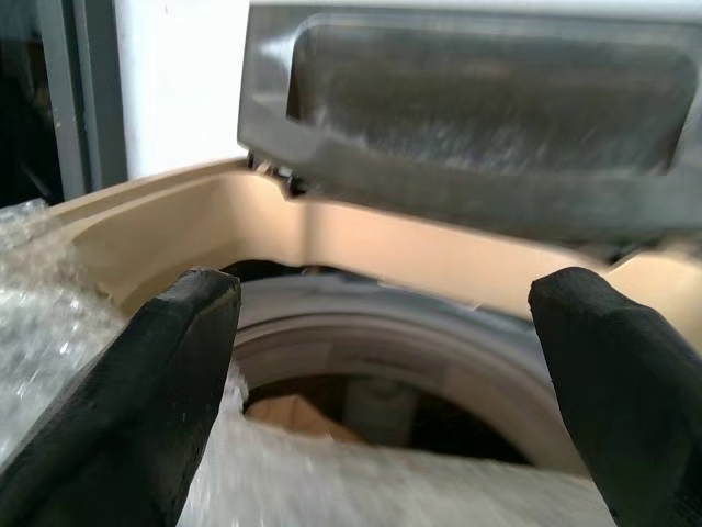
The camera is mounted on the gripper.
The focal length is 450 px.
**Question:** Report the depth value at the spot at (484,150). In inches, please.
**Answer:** 15 in

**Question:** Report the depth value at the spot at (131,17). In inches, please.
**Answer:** 26 in

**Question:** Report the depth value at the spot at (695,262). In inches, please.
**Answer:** 12 in

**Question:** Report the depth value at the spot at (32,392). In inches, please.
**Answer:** 5 in

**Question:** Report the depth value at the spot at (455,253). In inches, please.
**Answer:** 16 in

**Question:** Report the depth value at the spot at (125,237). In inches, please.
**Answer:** 13 in

